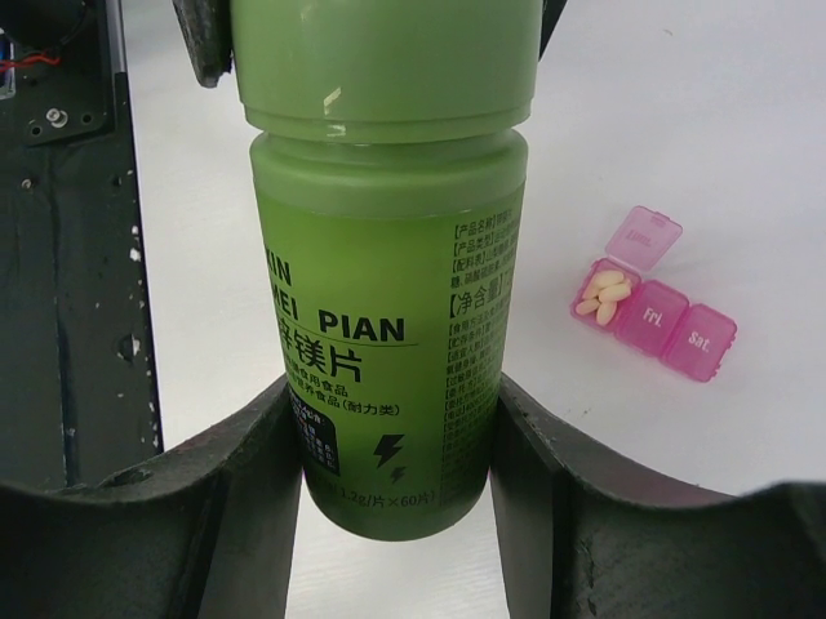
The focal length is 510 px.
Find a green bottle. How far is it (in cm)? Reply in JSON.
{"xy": [385, 103], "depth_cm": 6.5}
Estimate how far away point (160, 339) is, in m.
0.342
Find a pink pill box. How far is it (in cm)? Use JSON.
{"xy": [654, 321], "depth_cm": 28.4}
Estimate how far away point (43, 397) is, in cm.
34.0
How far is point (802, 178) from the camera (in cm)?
30.9
